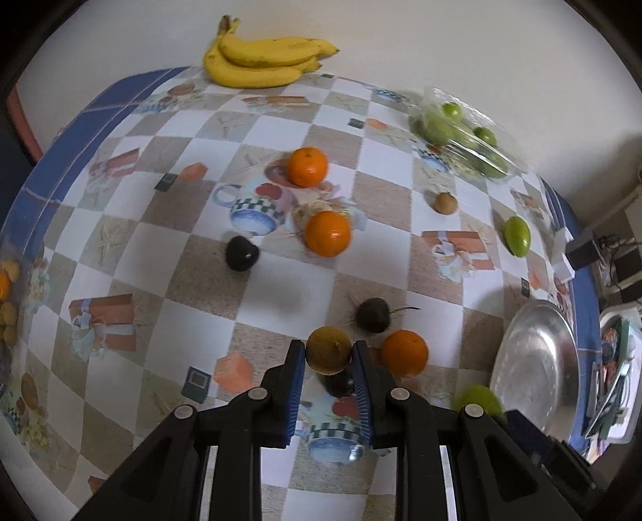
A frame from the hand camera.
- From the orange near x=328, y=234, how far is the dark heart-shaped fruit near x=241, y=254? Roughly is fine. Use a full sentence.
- The segment joining the orange near x=328, y=234 and the dark heart-shaped fruit near x=241, y=254 has a length of 7 centimeters.
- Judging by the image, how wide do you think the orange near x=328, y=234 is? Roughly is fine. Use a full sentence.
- The real width of the orange near x=328, y=234 is roughly 4 centimeters.
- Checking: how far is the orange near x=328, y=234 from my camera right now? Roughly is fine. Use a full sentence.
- The depth of the orange near x=328, y=234 is 18 centimeters.
